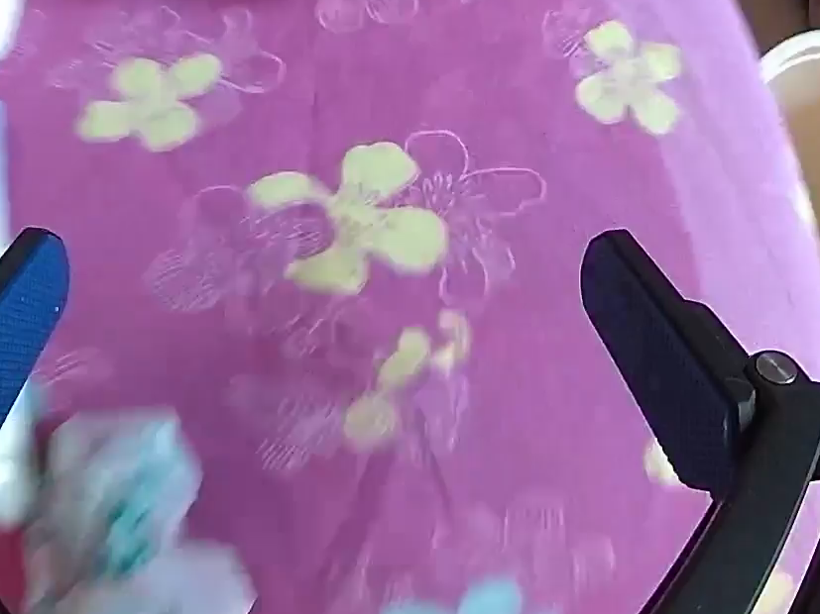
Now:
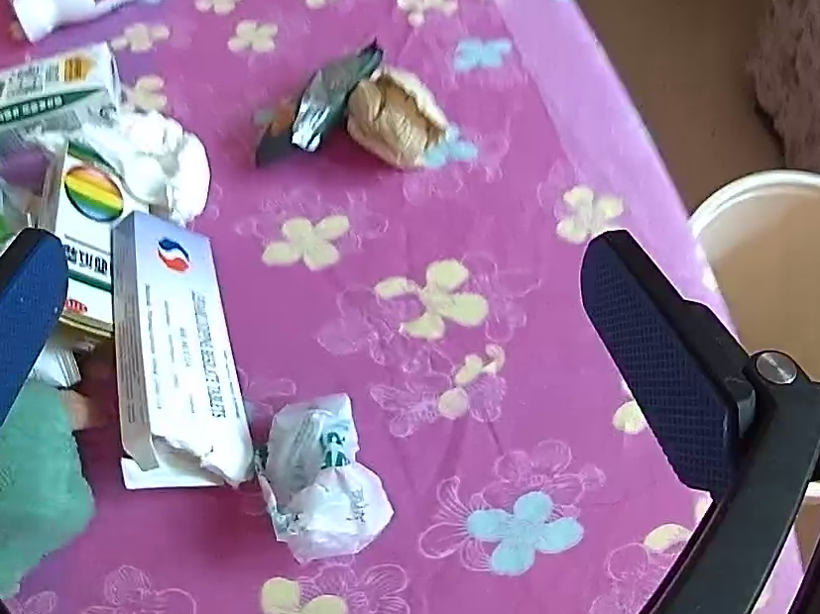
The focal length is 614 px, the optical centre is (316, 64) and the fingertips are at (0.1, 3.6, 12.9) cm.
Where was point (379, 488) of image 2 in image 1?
[227, 572]
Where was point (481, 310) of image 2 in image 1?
[435, 243]
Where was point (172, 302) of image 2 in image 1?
out of view
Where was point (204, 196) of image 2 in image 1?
[9, 29]
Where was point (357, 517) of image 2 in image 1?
out of view
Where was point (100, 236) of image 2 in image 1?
out of view
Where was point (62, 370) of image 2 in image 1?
out of view
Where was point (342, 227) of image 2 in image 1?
[209, 75]
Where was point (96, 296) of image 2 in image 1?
out of view
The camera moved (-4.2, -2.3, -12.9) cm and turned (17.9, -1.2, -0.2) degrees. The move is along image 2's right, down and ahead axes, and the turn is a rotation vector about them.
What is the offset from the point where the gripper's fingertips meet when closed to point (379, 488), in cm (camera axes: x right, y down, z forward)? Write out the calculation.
In image 1: (227, 572)
Lens distortion: too large to triangulate
Depth by eye ≈ 18.5 cm
Right of the camera ≈ 2.3 cm
Down from the camera ≈ 15.6 cm
From the fingertips = (right, down, depth) - fingertips = (2.3, 15.6, 18.5) - (0.1, 3.6, 12.9) = (2.2, 12.0, 5.6) cm
Between the fingers? no
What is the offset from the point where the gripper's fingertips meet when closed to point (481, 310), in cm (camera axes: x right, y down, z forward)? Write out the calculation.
In image 1: (435, 243)
Lens distortion: too large to triangulate
Depth by eye ≈ 25.8 cm
Right of the camera ≈ 7.6 cm
Down from the camera ≈ 11.3 cm
From the fingertips = (right, down, depth) - fingertips = (7.6, 11.3, 25.8) - (0.1, 3.6, 12.9) = (7.5, 7.7, 12.9) cm
Between the fingers? no
